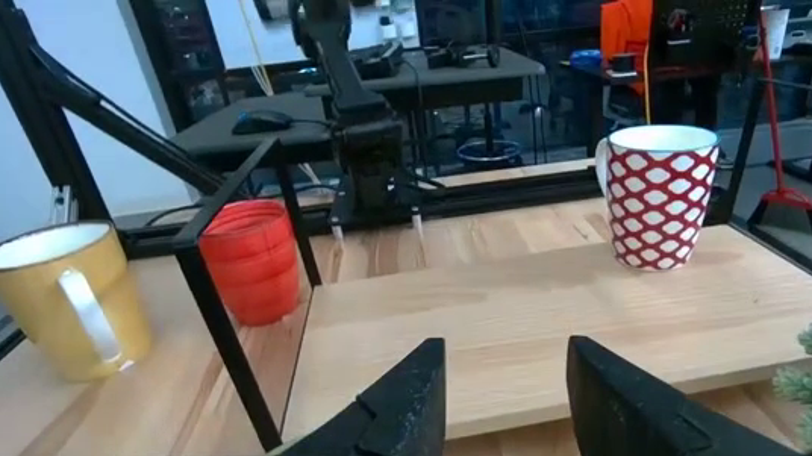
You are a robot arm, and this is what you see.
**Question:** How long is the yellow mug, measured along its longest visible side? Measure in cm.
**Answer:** 13.6

